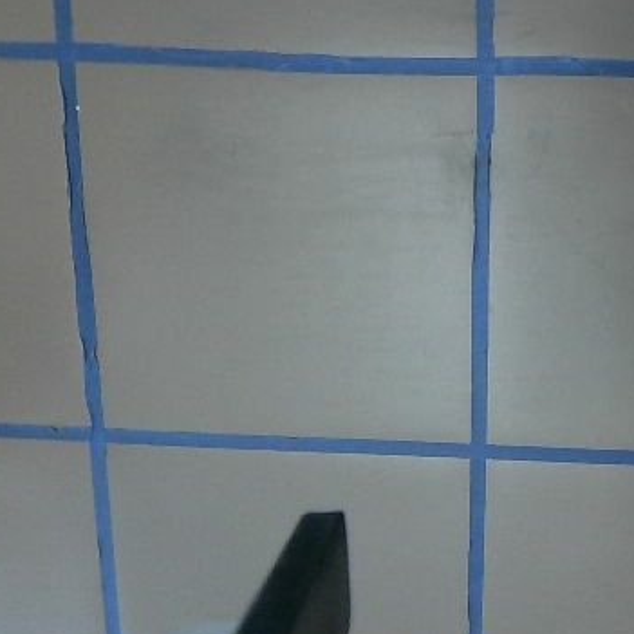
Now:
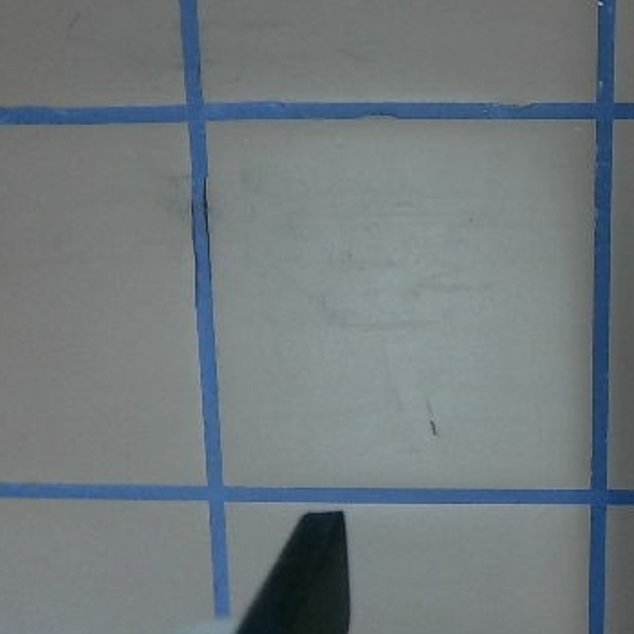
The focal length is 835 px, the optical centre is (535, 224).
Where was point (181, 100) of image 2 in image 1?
[471, 52]
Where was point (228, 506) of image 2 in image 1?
[490, 464]
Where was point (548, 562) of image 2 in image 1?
out of view
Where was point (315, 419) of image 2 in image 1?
[584, 381]
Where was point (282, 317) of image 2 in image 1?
[559, 277]
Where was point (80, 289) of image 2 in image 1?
[353, 244]
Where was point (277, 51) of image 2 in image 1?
[575, 4]
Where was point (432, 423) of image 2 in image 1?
out of view
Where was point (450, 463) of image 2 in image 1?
out of view
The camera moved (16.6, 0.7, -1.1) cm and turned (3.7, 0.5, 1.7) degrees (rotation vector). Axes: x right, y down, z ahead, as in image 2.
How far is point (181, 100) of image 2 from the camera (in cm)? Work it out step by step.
Same point in image 1: (471, 52)
Lens distortion: small
With the camera's turn undone = (471, 52) rotated by (-3.7, -0.5, -1.7) degrees = (460, 109)
Disparity in x = 460 − 181 = 279 px
Pixels from centre = 460 − 535 = -75 px
Depth = (focal length × move right − pixels from centre × move ahead) ÷ disparity = (835 × 16.6 − (-75) × (-1.1)) ÷ 279 = (13861 − 82.5) ÷ 279 = 13778.5 ÷ 279 = 49.4 cm
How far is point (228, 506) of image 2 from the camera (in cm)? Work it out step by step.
Same point in image 1: (490, 464)
Lens distortion: small
With the camera's turn undone = (490, 464) rotated by (-3.7, -0.5, -1.7) degrees = (490, 525)
Disparity in x = 490 − 228 = 262 px
Pixels from centre = 490 − 535 = -45 px
Depth = (focal length × move right − pixels from centre × move ahead) ÷ disparity = (835 × 16.6 − (-45) × (-1.1)) ÷ 262 = (13861 − 49.5) ÷ 262 = 13811.5 ÷ 262 = 52.7 cm
